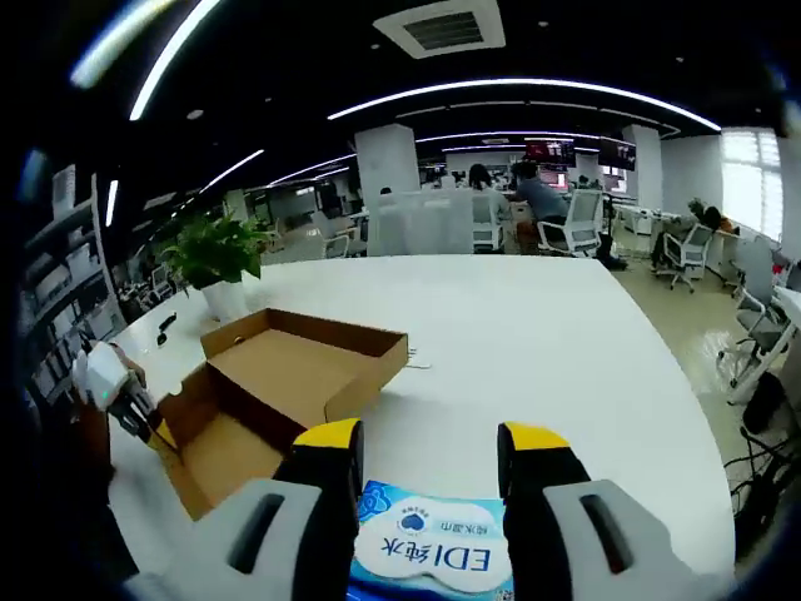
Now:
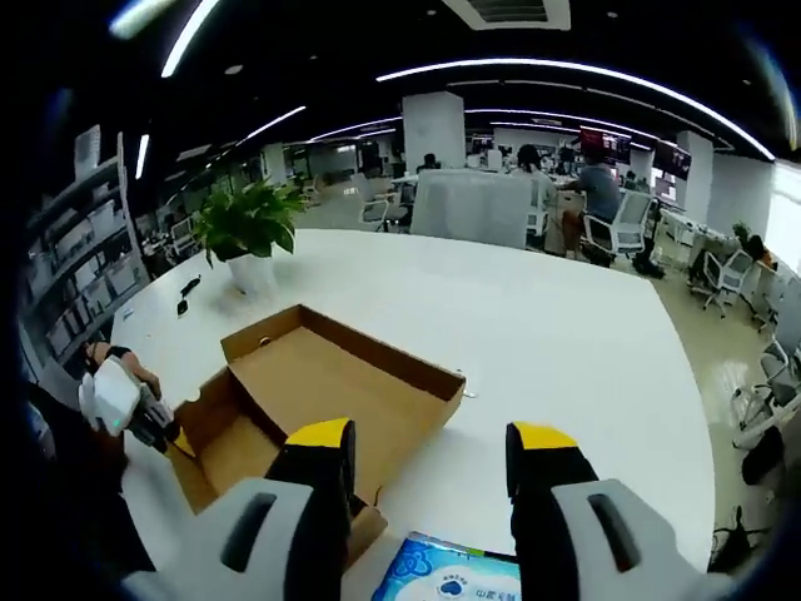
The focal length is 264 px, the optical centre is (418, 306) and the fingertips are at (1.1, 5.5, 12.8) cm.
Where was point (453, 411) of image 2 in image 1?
[402, 364]
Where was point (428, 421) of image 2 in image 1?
[377, 377]
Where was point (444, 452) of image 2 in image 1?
[404, 415]
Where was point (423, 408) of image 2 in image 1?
[373, 368]
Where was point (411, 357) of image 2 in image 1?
[363, 327]
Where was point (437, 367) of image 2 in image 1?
[384, 331]
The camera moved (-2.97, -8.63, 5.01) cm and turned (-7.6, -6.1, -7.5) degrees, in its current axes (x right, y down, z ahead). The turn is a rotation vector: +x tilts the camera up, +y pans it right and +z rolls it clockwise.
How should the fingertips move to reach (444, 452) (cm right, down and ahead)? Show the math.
In image 1: (404, 415)
Lens distortion: too large to triangulate
Depth by eye ≈ 29.5 cm
Right of the camera ≈ 3.3 cm
Down from the camera ≈ 18.4 cm
From the fingertips = (right, down, depth) - fingertips = (3.3, 18.4, 29.5) - (1.1, 5.5, 12.8) = (2.2, 12.9, 16.7) cm
Would the fingertips close on that exact spot? no
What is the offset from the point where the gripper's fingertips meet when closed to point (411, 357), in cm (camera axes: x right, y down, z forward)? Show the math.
In image 1: (363, 327)
Lens distortion: small
Without the rotation = (363, 327) rotated by (7.6, 6.1, 7.5) degrees = (392, 287)
Shift in y = 287 - 357 = -70 px
Pixels from centre = 287 - 306 = -19 px
Depth = (focal length · move down - pixels from centre · move ahead) / shift = (264 · (-8.63) - (-19) · 5.01) / (-70) = (-2278.32 - (-95.19)) / (-70) = -2183.13 / (-70) = 31.2 cm
Right of the camera = (x - centre x) · depth / focal length = (411 - 418) · 31.2 / 264 = -0.8 cm
Down from the camera = (y - centre y) · depth / focal length = (357 - 306) · 31.2 / 264 = 6.0 cm
From the fingertips = (right, down, depth) - fingertips = (-0.8, 6.0, 31.2) - (1.1, 5.5, 12.8) = (-1.9, 0.5, 18.4) cm
Would the fingertips close on that exact spot? no
